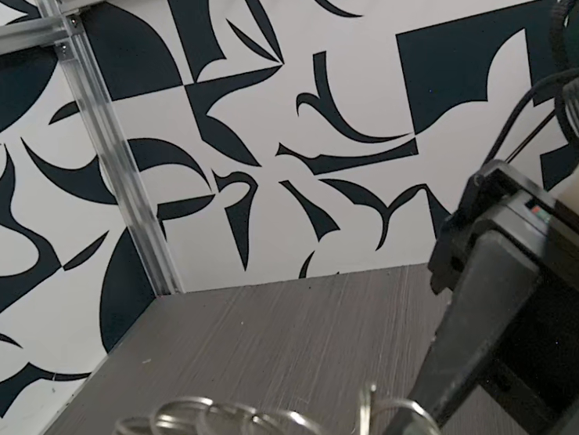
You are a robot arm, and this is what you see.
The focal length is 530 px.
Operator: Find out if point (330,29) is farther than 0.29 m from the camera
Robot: yep
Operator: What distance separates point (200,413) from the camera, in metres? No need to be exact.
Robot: 0.12
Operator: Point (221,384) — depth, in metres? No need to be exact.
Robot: 0.64
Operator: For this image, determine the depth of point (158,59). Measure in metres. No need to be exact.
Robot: 0.80
